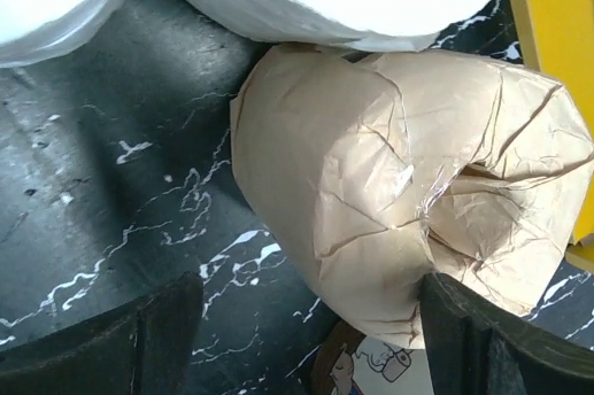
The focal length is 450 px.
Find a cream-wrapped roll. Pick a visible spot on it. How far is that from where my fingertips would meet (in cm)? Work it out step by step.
Where the fingertips would meet: at (310, 280), depth: about 14.9 cm
Cream-wrapped roll: at (392, 167), depth: about 12.9 cm
Ahead = object depth - fingertip depth = 12.9 - 14.9 = -2.0 cm
Right of the fingertips: about 2.4 cm
Down from the fingertips: about -3.5 cm
Distance = sqrt(ahead^2 + right^2 + down^2) = sqrt((-2.0)^2 + 2.4^2 + (-3.5)^2) = 4.7 cm
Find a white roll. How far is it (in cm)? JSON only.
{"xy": [365, 0], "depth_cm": 11.4}
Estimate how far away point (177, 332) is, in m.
0.120
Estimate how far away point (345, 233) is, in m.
0.132
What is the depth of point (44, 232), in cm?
19.4
